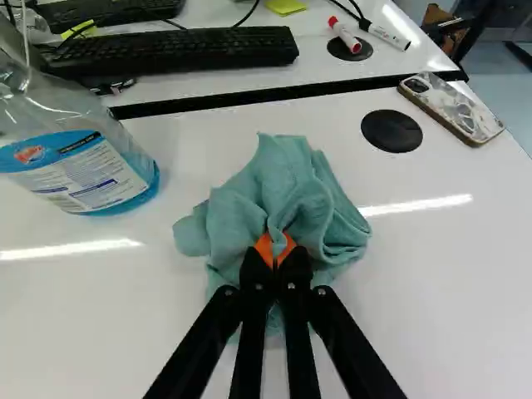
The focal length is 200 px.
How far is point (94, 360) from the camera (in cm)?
17.7
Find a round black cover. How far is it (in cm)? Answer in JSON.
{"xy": [391, 130], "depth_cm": 29.9}
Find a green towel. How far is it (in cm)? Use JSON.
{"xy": [278, 179], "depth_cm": 16.2}
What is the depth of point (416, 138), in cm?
29.1
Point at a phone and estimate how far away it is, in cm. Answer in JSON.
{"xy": [454, 108], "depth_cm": 30.7}
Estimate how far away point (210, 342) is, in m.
0.098
